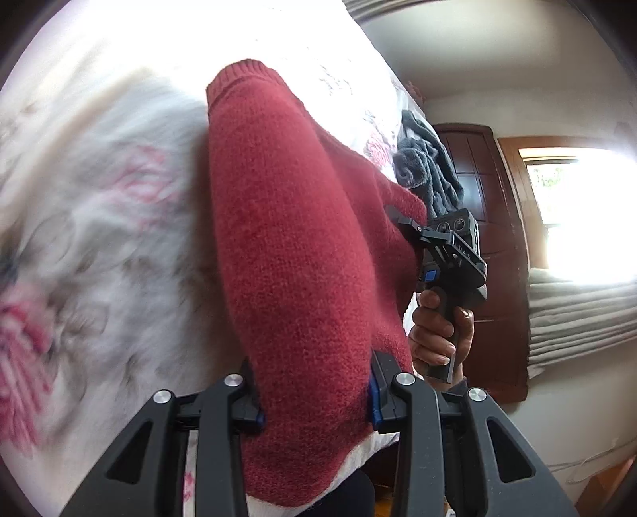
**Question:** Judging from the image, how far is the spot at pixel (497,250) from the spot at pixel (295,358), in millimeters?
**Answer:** 1403 millimeters

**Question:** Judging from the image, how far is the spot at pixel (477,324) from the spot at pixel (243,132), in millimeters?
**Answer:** 1313 millimeters

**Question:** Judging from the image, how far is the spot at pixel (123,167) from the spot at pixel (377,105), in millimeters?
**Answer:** 786 millimeters

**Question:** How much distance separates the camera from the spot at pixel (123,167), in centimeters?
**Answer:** 11.7 centimeters

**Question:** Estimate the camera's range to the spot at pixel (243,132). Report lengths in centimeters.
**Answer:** 10.7 centimeters

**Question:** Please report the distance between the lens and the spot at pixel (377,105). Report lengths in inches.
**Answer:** 25.8 inches

